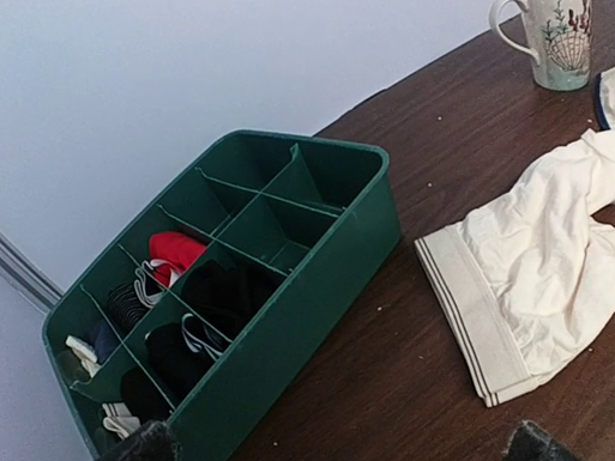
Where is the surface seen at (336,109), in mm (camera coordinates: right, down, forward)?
(39, -171, 552)

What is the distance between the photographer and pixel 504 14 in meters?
0.598

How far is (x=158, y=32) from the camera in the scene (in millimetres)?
406

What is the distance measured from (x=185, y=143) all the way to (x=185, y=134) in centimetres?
1.1

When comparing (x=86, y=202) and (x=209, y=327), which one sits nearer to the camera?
(x=209, y=327)

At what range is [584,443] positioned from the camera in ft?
0.570

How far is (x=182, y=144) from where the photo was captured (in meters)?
0.481

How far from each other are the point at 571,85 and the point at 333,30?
0.313 metres

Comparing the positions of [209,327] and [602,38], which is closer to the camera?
[209,327]

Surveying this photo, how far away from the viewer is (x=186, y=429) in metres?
0.218

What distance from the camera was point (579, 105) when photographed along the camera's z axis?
0.373 meters

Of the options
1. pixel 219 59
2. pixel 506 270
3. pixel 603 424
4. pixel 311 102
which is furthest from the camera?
pixel 311 102

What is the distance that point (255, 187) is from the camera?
46.8 cm

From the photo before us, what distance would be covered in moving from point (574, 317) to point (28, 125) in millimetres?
548

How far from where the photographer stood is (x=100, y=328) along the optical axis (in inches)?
13.75

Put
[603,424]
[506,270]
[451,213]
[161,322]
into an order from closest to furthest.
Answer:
1. [603,424]
2. [506,270]
3. [161,322]
4. [451,213]

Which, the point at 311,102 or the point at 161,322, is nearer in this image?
the point at 161,322

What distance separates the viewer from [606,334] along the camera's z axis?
0.693ft

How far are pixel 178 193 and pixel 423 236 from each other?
25.8 cm

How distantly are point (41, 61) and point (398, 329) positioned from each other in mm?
455

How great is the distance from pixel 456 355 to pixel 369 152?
6.60 inches

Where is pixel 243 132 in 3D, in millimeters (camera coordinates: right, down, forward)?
(-71, -108, 434)

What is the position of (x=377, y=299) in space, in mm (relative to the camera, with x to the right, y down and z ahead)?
(55, 55, 314)
